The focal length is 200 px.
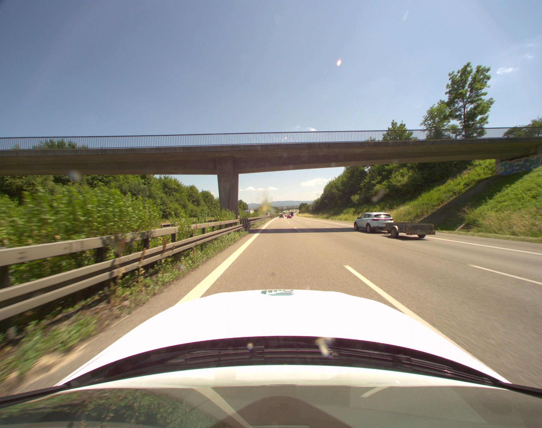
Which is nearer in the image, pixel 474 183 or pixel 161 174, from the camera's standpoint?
pixel 161 174

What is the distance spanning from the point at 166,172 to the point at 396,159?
2159cm

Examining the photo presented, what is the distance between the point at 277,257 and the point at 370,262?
9.80 feet

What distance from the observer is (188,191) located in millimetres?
65457

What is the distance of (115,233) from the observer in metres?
4.10

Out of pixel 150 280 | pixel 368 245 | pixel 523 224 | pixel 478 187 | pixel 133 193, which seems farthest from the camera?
pixel 133 193

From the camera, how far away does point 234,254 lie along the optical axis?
26.2 feet

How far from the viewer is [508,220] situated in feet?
46.8

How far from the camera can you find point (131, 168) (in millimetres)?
17264

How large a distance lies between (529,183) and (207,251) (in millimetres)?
26098

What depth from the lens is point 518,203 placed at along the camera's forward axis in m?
15.7

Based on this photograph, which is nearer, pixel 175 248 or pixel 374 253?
pixel 175 248

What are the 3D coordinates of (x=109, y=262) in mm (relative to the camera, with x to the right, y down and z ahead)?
(-3095, 916, 3790)

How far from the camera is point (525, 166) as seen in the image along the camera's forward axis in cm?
2098

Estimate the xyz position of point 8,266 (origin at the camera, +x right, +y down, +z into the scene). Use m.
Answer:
(-3.07, 0.61, 2.34)

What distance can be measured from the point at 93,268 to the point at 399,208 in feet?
116

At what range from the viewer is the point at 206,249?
784 cm

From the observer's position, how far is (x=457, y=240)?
11.1m

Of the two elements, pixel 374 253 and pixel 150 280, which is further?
pixel 374 253

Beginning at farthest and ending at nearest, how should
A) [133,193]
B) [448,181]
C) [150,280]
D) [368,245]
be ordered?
[133,193] → [448,181] → [368,245] → [150,280]

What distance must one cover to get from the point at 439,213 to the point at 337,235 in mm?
15696

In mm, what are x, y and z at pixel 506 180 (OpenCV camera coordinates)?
(23447, -3247, 20503)

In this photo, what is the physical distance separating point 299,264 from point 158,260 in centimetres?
395
